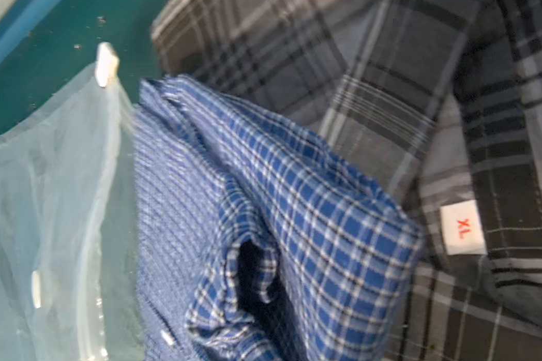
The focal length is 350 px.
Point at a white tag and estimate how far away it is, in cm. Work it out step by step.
Position in the image: (464, 241)
Endpoints: (456, 203), (466, 253)
Span in pixels = sqrt((466 - 456)**2 + (253 - 203)**2) = 51 px
Physical span ~ 2.1 cm
Depth = focal length * physical span / span in pixels = 350 * 2.1 / 51 = 14.4 cm
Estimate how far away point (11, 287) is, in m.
0.45
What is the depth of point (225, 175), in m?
0.15
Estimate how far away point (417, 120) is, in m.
0.14
